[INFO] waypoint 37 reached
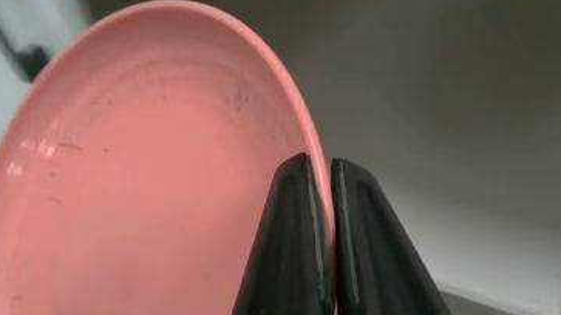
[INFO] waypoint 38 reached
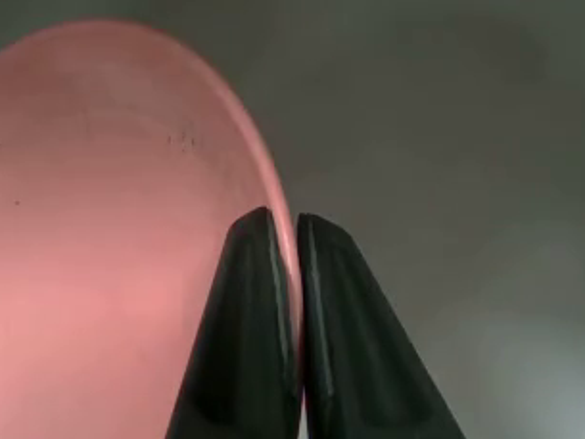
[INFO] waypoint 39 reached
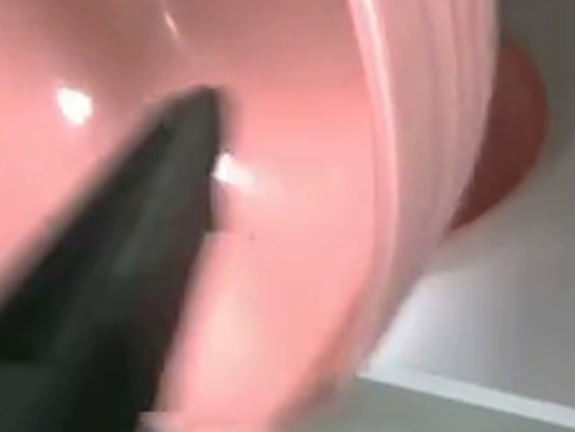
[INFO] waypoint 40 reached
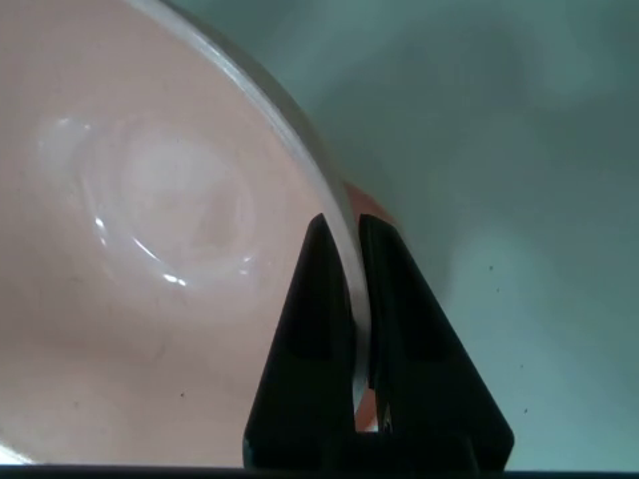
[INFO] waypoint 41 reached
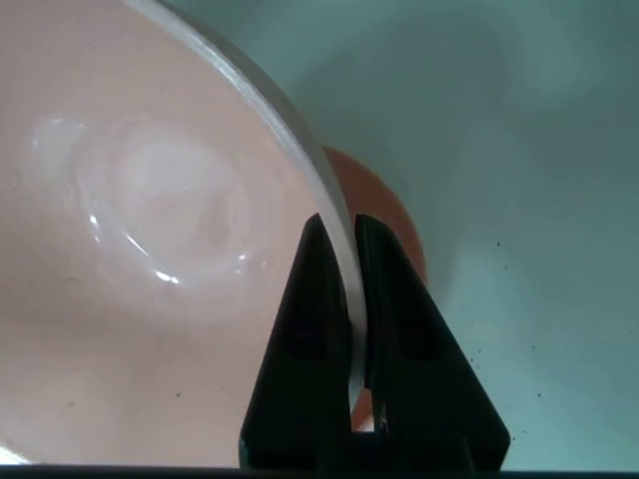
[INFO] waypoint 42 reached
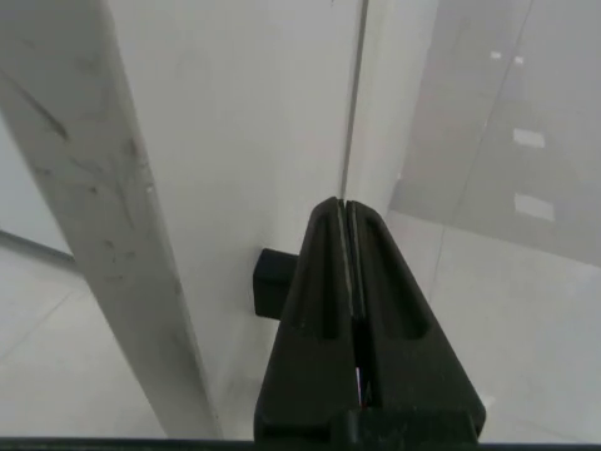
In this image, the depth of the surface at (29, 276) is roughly 1039 millimetres.
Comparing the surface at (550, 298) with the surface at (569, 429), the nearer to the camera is the surface at (569, 429).
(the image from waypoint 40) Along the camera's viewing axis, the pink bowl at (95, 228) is 170 millimetres out.
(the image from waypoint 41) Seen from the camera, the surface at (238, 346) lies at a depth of 155 millimetres.
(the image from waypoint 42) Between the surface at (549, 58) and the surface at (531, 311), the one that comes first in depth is the surface at (549, 58).
